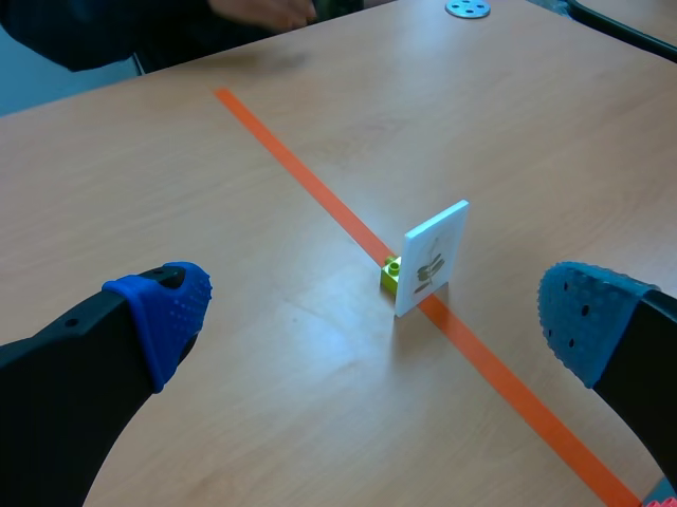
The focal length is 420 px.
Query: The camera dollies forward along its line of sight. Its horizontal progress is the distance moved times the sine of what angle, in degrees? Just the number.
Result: 37
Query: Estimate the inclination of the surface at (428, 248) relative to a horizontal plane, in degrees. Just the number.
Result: 83
